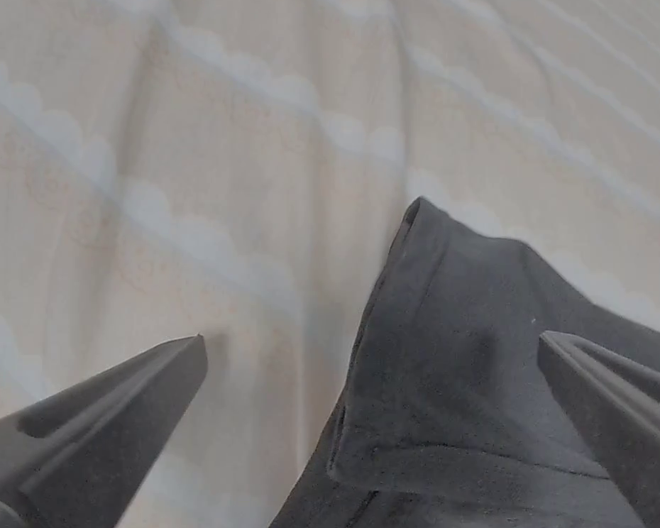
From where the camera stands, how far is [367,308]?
14.2cm

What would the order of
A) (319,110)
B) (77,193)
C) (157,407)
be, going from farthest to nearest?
(319,110) > (77,193) > (157,407)

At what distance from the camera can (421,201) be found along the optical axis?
0.495 ft

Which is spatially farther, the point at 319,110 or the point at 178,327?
the point at 319,110

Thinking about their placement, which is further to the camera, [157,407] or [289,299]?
[289,299]

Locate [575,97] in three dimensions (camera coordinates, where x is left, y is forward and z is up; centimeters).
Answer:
(-16.9, 19.9, 10.6)

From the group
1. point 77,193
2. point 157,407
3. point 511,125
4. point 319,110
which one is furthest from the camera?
point 511,125

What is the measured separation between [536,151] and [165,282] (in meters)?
0.194

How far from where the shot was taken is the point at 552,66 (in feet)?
0.663

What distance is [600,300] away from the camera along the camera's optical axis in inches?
6.44

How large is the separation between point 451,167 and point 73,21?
0.209m

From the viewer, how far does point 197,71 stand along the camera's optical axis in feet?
0.494

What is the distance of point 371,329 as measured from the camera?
0.139 m

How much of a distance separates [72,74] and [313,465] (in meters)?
0.189

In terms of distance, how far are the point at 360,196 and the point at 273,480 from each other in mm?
112

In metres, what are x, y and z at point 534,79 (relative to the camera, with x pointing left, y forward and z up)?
(-0.132, 0.194, 0.115)

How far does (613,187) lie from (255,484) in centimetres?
24.0

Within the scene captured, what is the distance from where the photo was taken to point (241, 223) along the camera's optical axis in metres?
0.141

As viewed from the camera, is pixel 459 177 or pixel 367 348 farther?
pixel 459 177

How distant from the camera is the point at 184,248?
0.135 m

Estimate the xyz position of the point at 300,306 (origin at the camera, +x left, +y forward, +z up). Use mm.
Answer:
(11, 139, -16)

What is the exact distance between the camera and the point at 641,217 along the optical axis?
184mm

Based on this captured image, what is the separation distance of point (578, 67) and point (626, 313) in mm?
182
